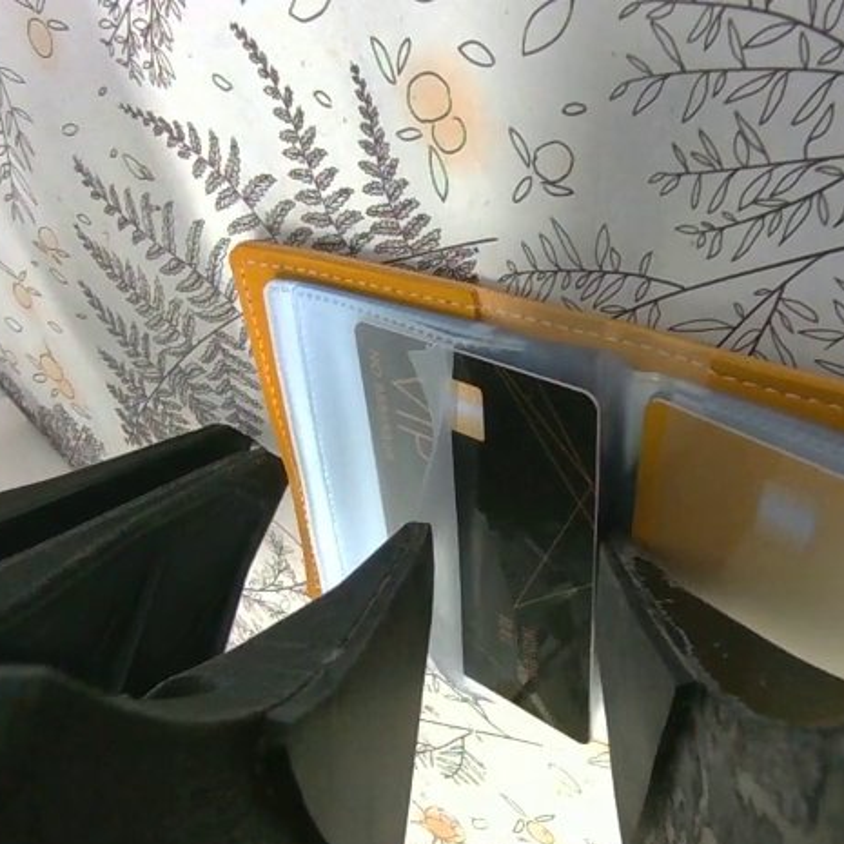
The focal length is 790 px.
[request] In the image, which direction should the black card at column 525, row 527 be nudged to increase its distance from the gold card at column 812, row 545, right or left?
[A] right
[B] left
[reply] B
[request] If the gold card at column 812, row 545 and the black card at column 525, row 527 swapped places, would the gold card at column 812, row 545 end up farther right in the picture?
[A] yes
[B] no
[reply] B
